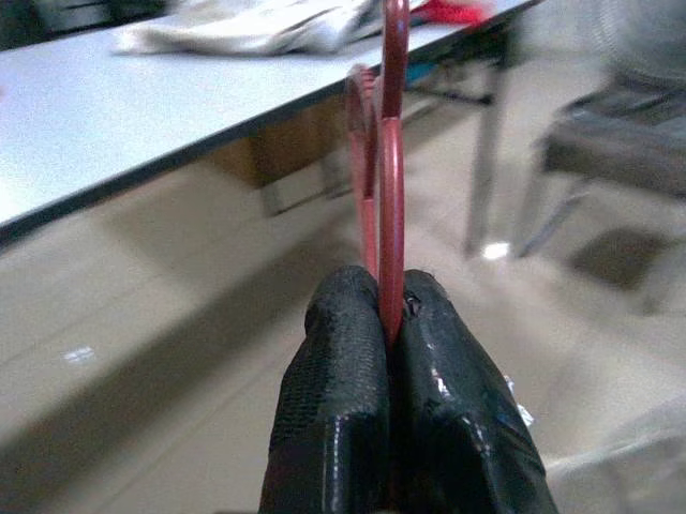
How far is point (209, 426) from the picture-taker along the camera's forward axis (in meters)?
0.912

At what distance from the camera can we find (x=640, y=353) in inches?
38.83

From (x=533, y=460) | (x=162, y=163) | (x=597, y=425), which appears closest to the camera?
(x=533, y=460)

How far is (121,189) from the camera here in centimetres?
37.6

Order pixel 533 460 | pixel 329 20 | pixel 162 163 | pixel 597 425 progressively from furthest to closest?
pixel 597 425 > pixel 329 20 > pixel 162 163 > pixel 533 460

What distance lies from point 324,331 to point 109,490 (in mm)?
996

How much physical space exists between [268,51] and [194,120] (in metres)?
0.232

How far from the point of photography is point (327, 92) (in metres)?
0.514

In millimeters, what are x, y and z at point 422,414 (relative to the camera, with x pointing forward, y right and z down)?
(59, 10, 21)

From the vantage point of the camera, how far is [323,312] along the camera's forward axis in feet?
0.236

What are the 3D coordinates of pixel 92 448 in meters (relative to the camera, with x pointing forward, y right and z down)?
(0.899, -0.524, 0.395)

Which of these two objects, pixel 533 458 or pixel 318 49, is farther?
pixel 318 49

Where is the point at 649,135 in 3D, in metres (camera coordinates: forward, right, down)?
(0.903, 0.625, -0.252)

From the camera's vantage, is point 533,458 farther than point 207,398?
No

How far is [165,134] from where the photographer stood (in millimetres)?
433

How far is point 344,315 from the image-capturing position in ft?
0.227

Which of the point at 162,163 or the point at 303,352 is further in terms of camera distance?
the point at 162,163

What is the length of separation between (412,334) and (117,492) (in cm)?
99.4

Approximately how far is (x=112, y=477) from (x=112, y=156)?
2.416 feet

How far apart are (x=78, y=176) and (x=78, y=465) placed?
765 mm

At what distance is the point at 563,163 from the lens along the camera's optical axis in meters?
1.018

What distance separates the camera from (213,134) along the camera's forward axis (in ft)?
1.390

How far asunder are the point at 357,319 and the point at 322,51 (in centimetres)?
62.9
